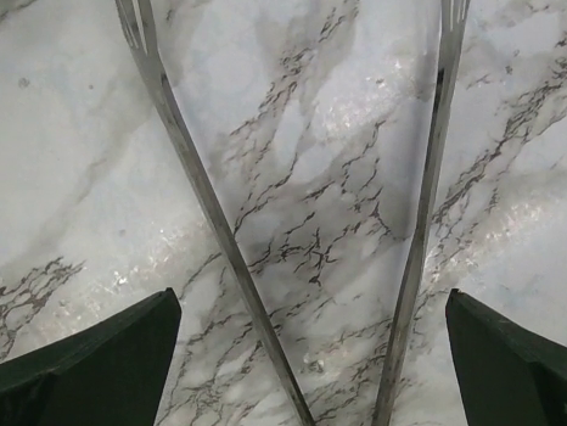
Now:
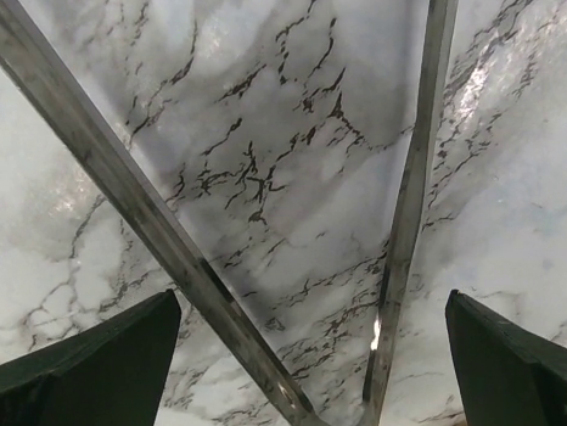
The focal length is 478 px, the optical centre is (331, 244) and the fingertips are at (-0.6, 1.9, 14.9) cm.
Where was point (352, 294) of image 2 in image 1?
[375, 346]
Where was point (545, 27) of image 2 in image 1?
[502, 173]
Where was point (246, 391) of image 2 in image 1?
out of view
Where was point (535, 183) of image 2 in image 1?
[503, 271]
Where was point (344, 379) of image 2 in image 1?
[363, 422]
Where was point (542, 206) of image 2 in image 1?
[508, 288]
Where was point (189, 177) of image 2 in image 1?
[274, 247]
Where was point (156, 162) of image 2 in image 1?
[254, 235]
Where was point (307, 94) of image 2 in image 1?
[357, 201]
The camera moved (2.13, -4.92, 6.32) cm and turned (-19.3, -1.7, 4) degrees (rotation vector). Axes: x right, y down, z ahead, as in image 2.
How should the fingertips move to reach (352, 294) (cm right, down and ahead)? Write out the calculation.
Match in image 1: (375, 346)
Lens distortion: small
Without the rotation = (375, 346) rotated by (19.3, 1.7, -4) degrees = (390, 180)
Disparity in y = 180 - 294 = -114 px
Pixels from centre = 180 - 244 = -64 px
Depth = (focal length × move down - pixels from centre × move ahead) / disparity = (478 × (-4.92) - (-64) × 6.32) / (-114) = (-2351.76 - (-404.48)) / (-114) = -1947.28 / (-114) = 17.1 cm
Right of the camera = (x - centre x) × depth / focal length = (352 - 331) × 17.1 / 478 = 0.8 cm
Down from the camera = (y - centre y) × depth / focal length = (294 - 244) × 17.1 / 478 = 1.8 cm
Offset = (right, down, depth) - fingertips = (0.8, 1.8, 17.1) - (-0.6, 1.9, 14.9) = (1.4, -0.1, 2.2) cm
Would closing now pinch that exact spot? maybe
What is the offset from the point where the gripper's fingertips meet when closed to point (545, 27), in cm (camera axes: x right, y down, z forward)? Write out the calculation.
Match in image 1: (502, 173)
Lens distortion: small
Without the rotation = (502, 173) rotated by (19.3, 1.7, -4) degrees = (528, -24)
Disparity in y = -24 - 27 = -51 px
Pixels from centre = -24 - 244 = -268 px
Depth = (focal length × move down - pixels from centre × move ahead) / disparity = (478 × (-4.92) - (-268) × 6.32) / (-51) = (-2351.76 - (-1693.76)) / (-51) = -658 / (-51) = 12.9 cm
Right of the camera = (x - centre x) × depth / focal length = (545 - 331) × 12.9 / 478 = 5.8 cm
Down from the camera = (y - centre y) × depth / focal length = (27 - 244) × 12.9 / 478 = -5.9 cm
Offset = (right, down, depth) - fingertips = (5.8, -5.9, 12.9) - (-0.6, 1.9, 14.9) = (6.4, -7.8, -2.0) cm
Would closing now pinch that exact spot? no
